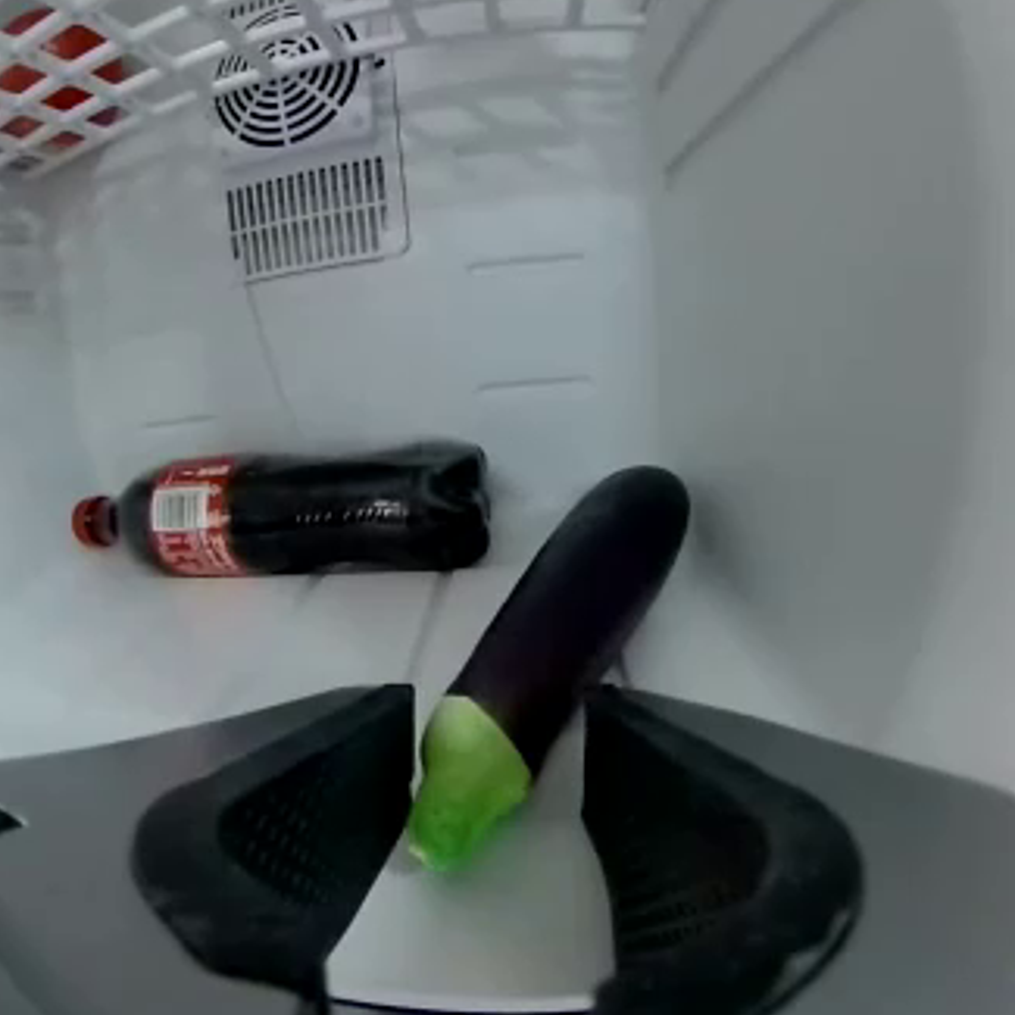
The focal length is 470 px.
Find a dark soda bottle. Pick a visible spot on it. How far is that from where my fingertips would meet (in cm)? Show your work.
Where the fingertips would meet: pixel (471, 674), depth ≈ 10.7 cm
Dark soda bottle: pixel (410, 504), depth ≈ 19.2 cm
Ahead = object depth - fingertip depth = 19.2 - 10.7 = 8.5 cm
Right of the fingertips ≈ -3.0 cm
Down from the fingertips ≈ -3.1 cm
Total distance = √(ahead² + right² + down²) = √(8.5² + (-3.0)² + (-3.1)²) = 9.5 cm
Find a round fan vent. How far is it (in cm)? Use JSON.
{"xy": [285, 110], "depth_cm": 19.0}
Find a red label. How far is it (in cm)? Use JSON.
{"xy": [188, 495], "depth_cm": 19.6}
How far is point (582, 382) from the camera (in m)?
0.227
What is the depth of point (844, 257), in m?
0.083
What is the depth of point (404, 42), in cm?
17.1
